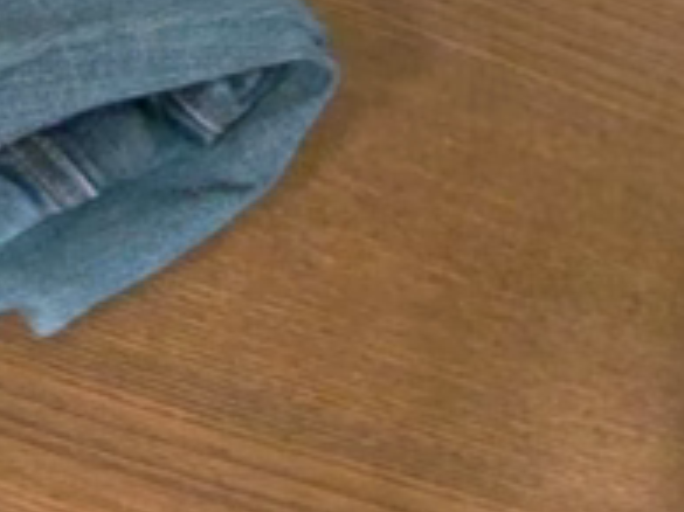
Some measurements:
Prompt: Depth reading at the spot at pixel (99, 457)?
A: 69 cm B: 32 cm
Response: B

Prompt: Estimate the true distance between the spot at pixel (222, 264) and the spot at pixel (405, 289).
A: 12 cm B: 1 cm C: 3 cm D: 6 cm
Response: D

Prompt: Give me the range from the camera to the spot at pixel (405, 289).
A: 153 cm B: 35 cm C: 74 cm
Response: B

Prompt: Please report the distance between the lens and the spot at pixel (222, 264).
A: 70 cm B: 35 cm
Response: B

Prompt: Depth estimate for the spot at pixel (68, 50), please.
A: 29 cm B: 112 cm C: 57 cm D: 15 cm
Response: A

